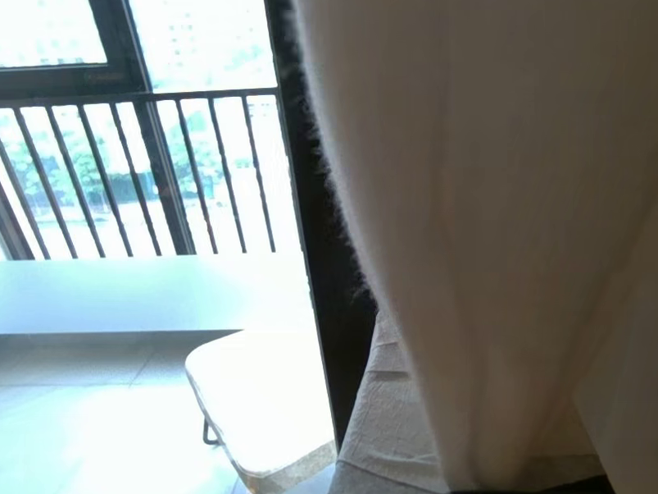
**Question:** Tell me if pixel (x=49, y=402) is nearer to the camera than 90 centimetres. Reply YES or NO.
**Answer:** NO

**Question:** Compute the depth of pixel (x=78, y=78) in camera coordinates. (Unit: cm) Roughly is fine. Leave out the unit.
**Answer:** 195

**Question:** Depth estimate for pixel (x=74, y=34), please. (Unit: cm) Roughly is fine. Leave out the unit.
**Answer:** 189

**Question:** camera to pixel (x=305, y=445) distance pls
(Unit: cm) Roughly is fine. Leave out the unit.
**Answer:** 127

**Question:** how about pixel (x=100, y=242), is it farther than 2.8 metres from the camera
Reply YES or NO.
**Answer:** NO

